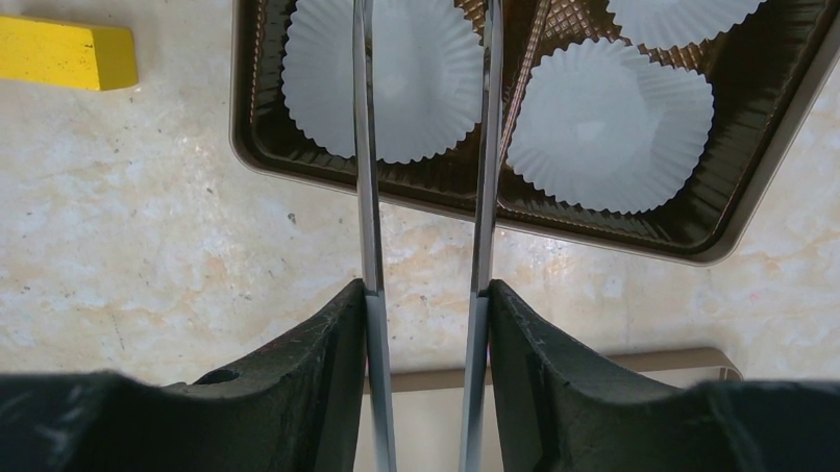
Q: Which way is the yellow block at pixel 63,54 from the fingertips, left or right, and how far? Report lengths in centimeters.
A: 15.3 cm to the left
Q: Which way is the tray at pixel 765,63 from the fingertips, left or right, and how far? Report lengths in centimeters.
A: 12.9 cm to the right
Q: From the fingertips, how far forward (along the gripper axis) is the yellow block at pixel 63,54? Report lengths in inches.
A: 3.6 in
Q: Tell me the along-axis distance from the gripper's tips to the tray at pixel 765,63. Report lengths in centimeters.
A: 7.7 cm
